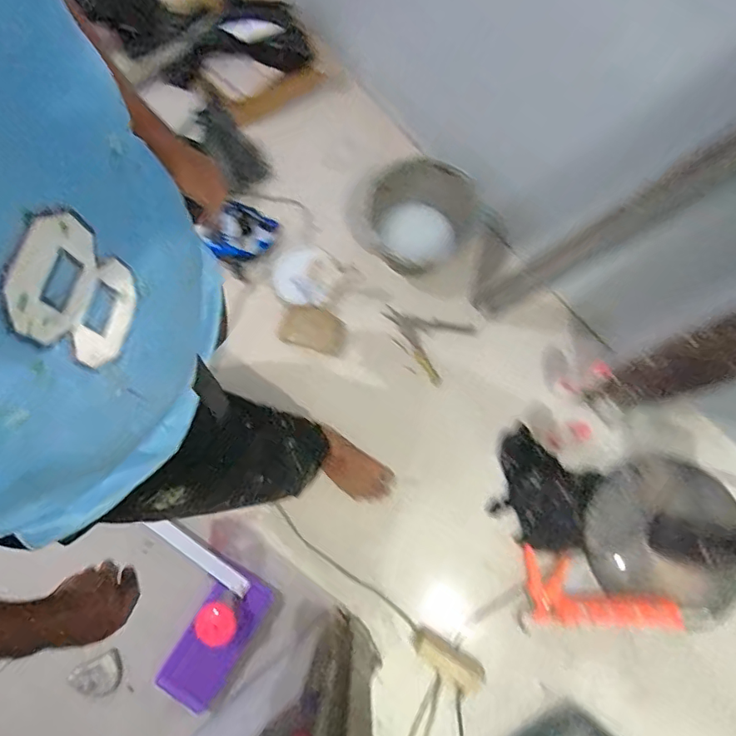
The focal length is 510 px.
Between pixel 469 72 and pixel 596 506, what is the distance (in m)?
0.989

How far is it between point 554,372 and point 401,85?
0.803 m

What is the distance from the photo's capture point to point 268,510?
1.224 meters

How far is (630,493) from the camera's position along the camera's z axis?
1.190m

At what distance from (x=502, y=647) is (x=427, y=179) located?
1.133 meters

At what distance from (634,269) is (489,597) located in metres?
0.799

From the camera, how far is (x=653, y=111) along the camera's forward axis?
32.66 inches

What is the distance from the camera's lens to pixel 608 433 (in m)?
1.230

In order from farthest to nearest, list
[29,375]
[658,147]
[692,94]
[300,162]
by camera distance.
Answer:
[300,162] → [658,147] → [692,94] → [29,375]

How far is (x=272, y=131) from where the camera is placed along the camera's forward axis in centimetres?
147.8

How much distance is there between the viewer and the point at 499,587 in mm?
1176

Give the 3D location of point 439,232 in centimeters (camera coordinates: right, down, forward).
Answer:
(18.9, -36.0, 136.8)

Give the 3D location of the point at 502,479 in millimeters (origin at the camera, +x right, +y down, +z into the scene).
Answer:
(328, 273, 1256)

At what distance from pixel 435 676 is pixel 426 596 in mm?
162

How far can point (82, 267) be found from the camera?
24.3cm

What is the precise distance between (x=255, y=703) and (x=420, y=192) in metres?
1.265

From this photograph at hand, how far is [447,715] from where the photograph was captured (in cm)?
110.6

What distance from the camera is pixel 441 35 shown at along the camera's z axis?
103.1 centimetres

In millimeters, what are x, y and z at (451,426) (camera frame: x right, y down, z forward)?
(210, 147, 1290)

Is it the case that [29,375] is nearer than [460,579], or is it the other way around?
[29,375]

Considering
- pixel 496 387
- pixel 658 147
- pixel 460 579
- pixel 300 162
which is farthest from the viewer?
pixel 300 162

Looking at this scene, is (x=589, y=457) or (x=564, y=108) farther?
(x=589, y=457)

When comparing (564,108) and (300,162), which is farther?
(300,162)
